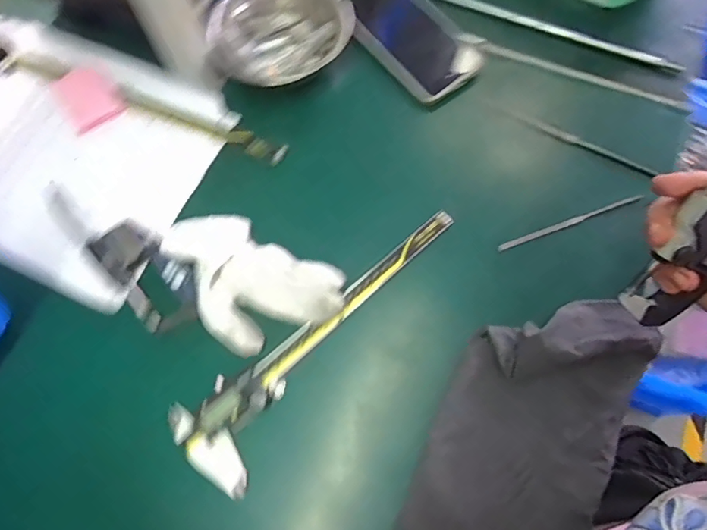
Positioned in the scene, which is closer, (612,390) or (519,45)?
(612,390)

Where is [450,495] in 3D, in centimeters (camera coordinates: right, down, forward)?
(7.0, 16.6, 36.5)

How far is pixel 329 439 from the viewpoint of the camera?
51.3 cm

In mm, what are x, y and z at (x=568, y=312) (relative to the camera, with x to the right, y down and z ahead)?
(170, 38, 400)

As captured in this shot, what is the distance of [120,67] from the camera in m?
0.504

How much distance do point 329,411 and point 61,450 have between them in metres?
0.240

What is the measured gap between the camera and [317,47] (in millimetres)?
478

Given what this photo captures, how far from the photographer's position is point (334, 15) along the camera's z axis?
1.556 ft

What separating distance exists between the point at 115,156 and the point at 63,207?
67 mm

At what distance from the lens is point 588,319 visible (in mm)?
397

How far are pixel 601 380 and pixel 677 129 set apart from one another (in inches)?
10.21

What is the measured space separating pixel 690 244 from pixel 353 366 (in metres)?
0.331

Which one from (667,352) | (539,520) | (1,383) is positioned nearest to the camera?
(539,520)

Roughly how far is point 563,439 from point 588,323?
90 millimetres

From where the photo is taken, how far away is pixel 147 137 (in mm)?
484

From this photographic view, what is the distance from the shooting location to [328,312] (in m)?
0.410

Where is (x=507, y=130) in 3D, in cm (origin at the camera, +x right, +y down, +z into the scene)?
(15.1, -13.3, 49.9)

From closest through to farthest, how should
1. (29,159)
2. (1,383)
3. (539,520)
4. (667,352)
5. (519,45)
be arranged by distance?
(539,520) < (1,383) < (29,159) < (519,45) < (667,352)

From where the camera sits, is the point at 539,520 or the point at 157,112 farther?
the point at 157,112

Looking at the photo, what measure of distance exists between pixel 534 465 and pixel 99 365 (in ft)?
1.224

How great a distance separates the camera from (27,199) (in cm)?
45.5

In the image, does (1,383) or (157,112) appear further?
(157,112)

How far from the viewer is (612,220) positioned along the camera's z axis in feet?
1.398
